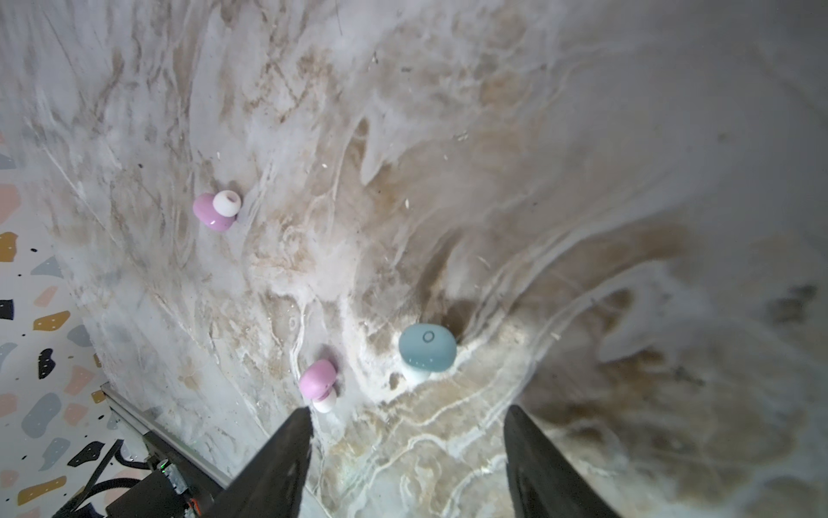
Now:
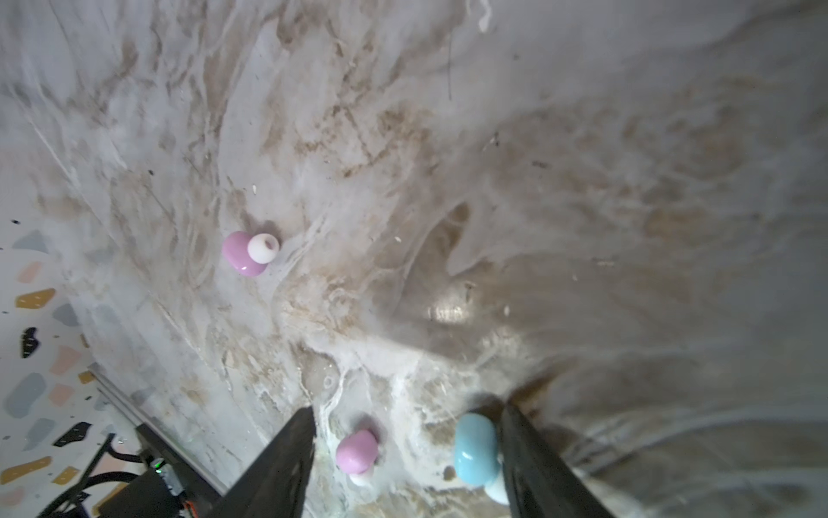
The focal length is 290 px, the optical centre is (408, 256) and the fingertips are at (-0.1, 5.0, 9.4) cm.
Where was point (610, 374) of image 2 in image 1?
[484, 236]
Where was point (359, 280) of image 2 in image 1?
[302, 214]
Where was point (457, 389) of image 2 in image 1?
[386, 292]
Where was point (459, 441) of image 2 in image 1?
[395, 344]
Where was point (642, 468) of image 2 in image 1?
[523, 316]
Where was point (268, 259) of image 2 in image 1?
[231, 212]
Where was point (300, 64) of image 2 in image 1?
[239, 36]
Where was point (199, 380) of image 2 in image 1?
[193, 363]
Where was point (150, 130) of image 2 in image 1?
[137, 126]
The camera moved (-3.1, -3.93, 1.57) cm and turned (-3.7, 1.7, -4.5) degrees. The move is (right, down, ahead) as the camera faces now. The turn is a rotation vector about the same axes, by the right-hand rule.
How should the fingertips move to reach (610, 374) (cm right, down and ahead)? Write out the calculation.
Match in image 1: (484, 236)
Lens distortion: small
Without the rotation = (484, 236) rotated by (3.7, -1.7, 4.5) degrees = (477, 223)
Parallax in y = 223 - 374 = -151 px
Pixels from centre = 223 - 256 = -33 px
Depth = (focal length × move down - pixels from centre × move ahead) / parallax = (290 × (-3.93) - (-33) × 1.57) / (-151) = (-1139.7 - (-51.81)) / (-151) = -1087.89 / (-151) = 7.2 cm
Right of the camera = (x - centre x) × depth / focal length = (610 - 408) × 7.2 / 290 = 5.0 cm
Down from the camera = (y - centre y) × depth / focal length = (374 - 256) × 7.2 / 290 = 2.9 cm
Offset = (right, down, depth) - fingertips = (5.0, 2.9, 7.2) - (-0.1, 5.0, 9.4) = (5.1, -2.1, -2.2) cm
If I closed now, would that point be between the fingertips? no
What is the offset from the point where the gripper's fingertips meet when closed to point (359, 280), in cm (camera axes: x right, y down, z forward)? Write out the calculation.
Match in image 1: (302, 214)
Lens distortion: small
Without the rotation = (302, 214) rotated by (3.7, -1.7, 4.5) degrees = (295, 185)
Parallax in y = 185 - 280 = -95 px
Pixels from centre = 185 - 256 = -71 px
Depth = (focal length × move down - pixels from centre × move ahead) / parallax = (290 × (-3.93) - (-71) × 1.57) / (-95) = (-1139.7 - (-111.47)) / (-95) = -1028.23 / (-95) = 10.8 cm
Right of the camera = (x - centre x) × depth / focal length = (359 - 408) × 10.8 / 290 = -1.8 cm
Down from the camera = (y - centre y) × depth / focal length = (280 - 256) × 10.8 / 290 = 0.9 cm
Offset = (right, down, depth) - fingertips = (-1.8, 0.9, 10.8) - (-0.1, 5.0, 9.4) = (-1.7, -4.1, 1.4) cm
If I closed now, would that point be between the fingertips? no
